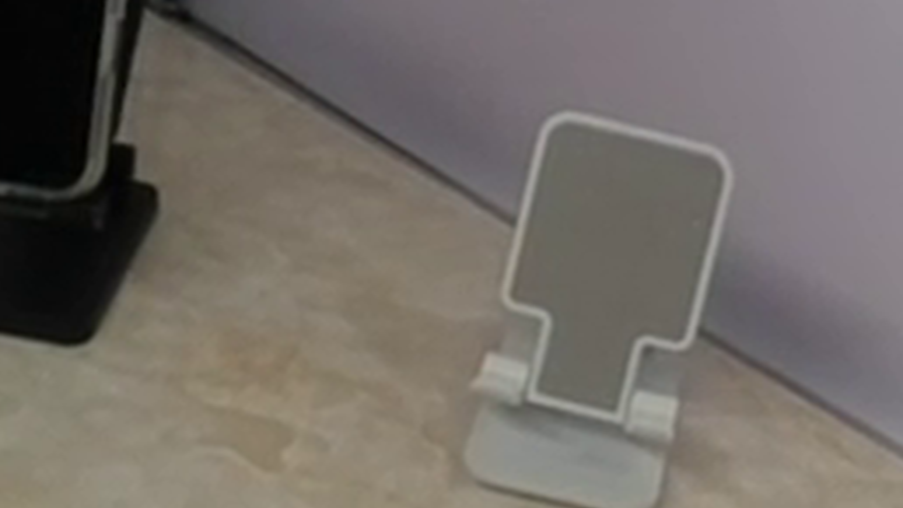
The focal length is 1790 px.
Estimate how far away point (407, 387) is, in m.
0.62
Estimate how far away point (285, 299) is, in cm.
65.8
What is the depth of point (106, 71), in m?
0.58
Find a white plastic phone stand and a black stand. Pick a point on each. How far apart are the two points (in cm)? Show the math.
White plastic phone stand: at (621, 229), depth ≈ 58.2 cm
Black stand: at (12, 271), depth ≈ 61.8 cm
Difference across the image ≈ 22.0 cm
Depth difference = 61.8 − 58.2 = 3.6 cm
Distance = √(difference across the image² + depth difference²) = √(22.0² + 3.6²) = 22.3 cm
